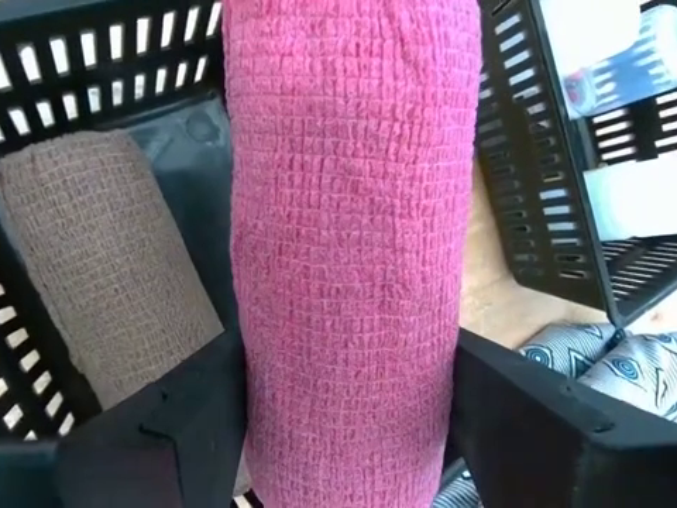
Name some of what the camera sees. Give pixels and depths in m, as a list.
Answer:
- brown roll (88, 268): 0.111 m
- pink roll (347, 212): 0.072 m

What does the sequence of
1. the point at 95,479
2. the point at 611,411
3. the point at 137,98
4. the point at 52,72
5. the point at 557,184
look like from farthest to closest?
1. the point at 557,184
2. the point at 137,98
3. the point at 52,72
4. the point at 611,411
5. the point at 95,479

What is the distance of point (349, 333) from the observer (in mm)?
77

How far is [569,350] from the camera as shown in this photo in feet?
0.765

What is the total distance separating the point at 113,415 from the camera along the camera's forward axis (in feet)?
0.201

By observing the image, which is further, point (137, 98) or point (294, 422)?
point (137, 98)

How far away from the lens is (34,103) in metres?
0.110

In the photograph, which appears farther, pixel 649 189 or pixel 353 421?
pixel 649 189

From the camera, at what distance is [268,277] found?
78 millimetres

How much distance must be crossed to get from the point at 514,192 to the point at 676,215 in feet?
0.202

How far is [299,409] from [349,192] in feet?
0.131

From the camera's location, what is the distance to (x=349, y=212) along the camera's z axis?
72 mm

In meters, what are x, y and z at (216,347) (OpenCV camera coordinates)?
(-0.024, 0.019, 0.088)

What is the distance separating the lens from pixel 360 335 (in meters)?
0.077

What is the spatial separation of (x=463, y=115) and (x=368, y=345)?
0.041 metres

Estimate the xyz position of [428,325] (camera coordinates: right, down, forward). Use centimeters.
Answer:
(1.5, 1.2, 8.1)

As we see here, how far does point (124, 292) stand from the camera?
0.115 m

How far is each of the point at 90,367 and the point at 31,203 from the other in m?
0.043
